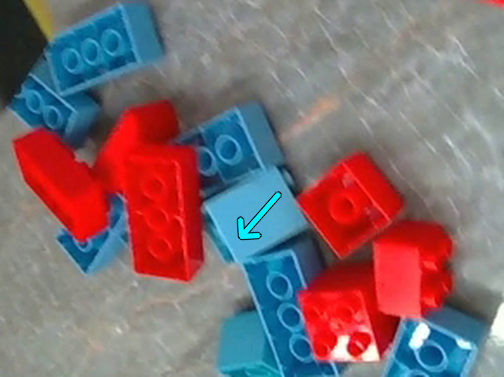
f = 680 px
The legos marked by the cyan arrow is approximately 4.2 centimetres in width.
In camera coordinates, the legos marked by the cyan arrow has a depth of 31.0 centimetres.
